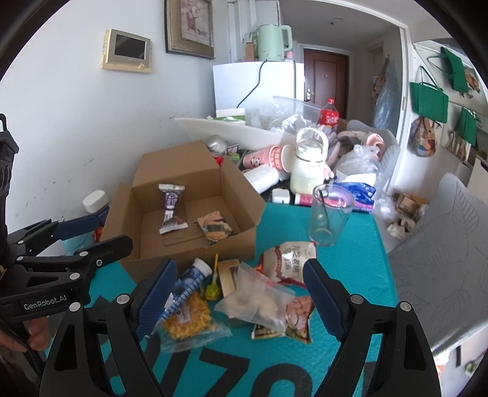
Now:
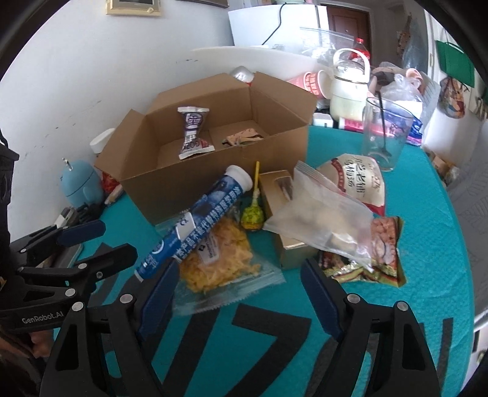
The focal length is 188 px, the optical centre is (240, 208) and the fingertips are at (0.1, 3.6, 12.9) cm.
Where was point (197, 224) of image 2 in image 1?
[175, 299]
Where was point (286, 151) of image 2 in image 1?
[238, 246]
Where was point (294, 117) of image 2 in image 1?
[248, 216]
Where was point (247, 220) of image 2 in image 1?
[208, 294]
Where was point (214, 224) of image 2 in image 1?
[186, 298]
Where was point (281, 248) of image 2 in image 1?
[228, 316]
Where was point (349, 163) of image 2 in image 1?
[288, 251]
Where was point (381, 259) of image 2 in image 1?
[294, 326]
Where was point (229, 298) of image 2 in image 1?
[197, 344]
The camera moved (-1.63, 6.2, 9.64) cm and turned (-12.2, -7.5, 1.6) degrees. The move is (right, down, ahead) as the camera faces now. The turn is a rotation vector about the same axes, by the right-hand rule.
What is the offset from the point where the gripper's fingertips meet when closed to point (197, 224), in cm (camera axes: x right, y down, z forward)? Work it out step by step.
Same point in image 1: (175, 299)
Lens distortion: too large to triangulate
Estimated depth: about 16.4 cm
Right of the camera = (x - centre x) * depth / focal length = (197 - 240) * 16.4 / 188 = -3.8 cm
Down from the camera = (y - centre y) * depth / focal length = (224 - 208) * 16.4 / 188 = 1.4 cm
Offset = (right, down, depth) - fingertips = (-3.8, 1.4, 16.4) - (0.1, 3.6, 12.9) = (-3.9, -2.2, 3.5) cm
Between the fingers? no
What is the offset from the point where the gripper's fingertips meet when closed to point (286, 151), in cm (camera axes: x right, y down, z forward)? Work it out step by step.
Same point in image 1: (238, 246)
Lens distortion: small
With the camera's turn undone = (238, 246) rotated by (12.2, 7.5, -1.6) degrees = (263, 205)
Shift in y = 205 - 151 = 54 px
Pixels from centre = 205 - 208 = -3 px
Depth = (focal length * move down - pixels from centre * move ahead) / shift = (188 * 6.2 - (-3) * 9.64) / 54 = (1165.6 - (-28.92)) / 54 = 1194.52 / 54 = 22.1 cm
Right of the camera: about 5.7 cm
Down from the camera: about -7.1 cm
Offset = (right, down, depth) - fingertips = (5.7, -7.1, 22.1) - (0.1, 3.6, 12.9) = (5.6, -10.7, 9.2) cm
Between the fingers? no
